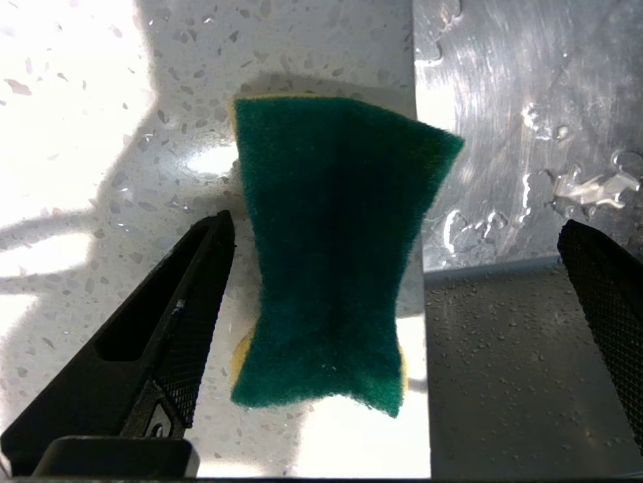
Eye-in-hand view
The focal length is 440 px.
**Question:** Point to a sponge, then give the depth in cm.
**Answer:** (335, 255), 12.5 cm

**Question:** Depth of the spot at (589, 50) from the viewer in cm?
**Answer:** ~29.7 cm

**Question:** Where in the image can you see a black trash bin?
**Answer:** not visible

